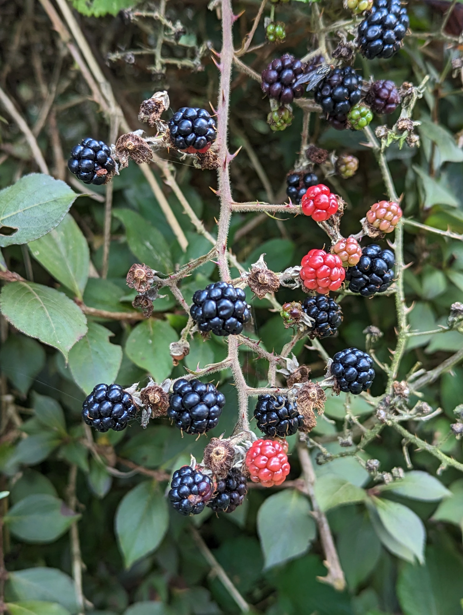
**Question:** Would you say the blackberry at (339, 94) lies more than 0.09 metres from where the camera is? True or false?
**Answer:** true

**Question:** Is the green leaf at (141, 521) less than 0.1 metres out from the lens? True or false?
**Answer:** false

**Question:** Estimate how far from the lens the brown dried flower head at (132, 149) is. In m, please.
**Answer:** 0.183 metres

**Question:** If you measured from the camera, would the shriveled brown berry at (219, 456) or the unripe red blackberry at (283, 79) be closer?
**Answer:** the shriveled brown berry

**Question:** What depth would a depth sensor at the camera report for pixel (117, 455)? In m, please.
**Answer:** 0.276 metres

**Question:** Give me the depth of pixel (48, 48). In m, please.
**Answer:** 0.322 metres

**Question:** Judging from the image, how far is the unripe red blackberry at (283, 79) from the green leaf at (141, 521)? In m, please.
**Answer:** 0.172 metres

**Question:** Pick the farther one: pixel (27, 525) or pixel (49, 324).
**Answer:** pixel (27, 525)

